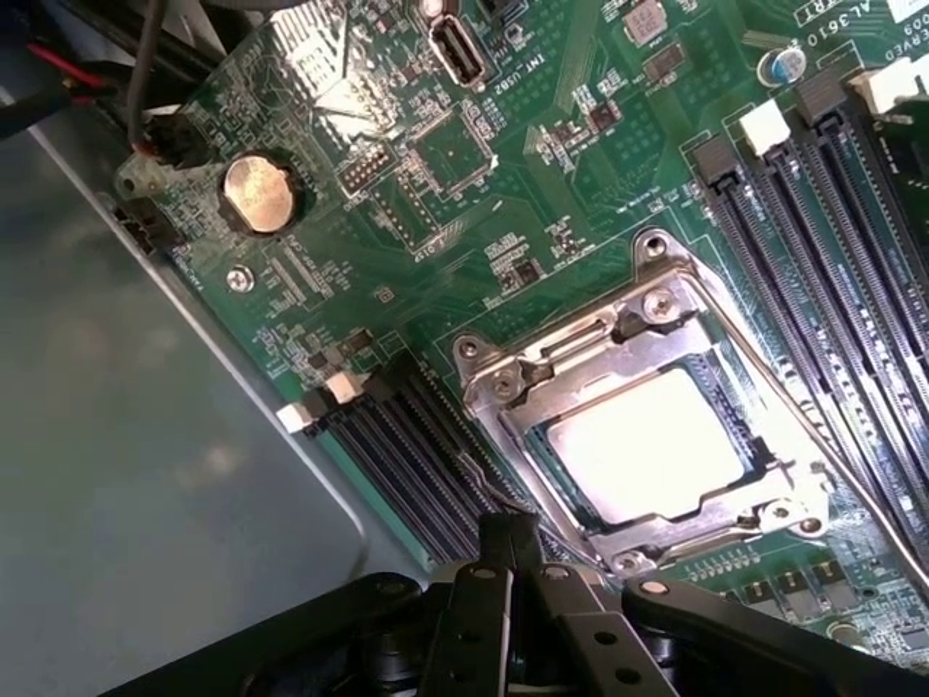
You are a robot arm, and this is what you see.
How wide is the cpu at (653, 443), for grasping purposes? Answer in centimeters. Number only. 4.2
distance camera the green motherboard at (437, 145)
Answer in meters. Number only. 0.141
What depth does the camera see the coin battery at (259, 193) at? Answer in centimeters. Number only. 15.1
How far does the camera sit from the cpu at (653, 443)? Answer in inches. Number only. 6.1
